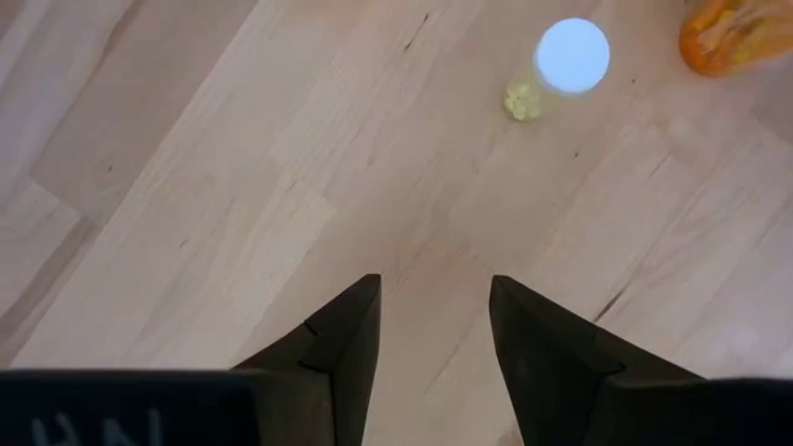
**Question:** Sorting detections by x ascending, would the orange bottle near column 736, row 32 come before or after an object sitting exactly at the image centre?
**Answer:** After.

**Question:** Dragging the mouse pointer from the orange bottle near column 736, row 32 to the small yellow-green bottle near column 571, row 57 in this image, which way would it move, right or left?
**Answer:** Left.

